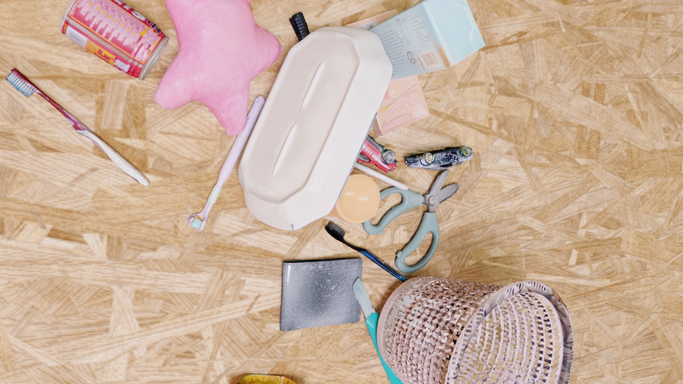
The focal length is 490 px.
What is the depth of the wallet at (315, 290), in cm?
68.6
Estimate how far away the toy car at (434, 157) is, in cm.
71.9
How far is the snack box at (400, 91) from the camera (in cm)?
68.9
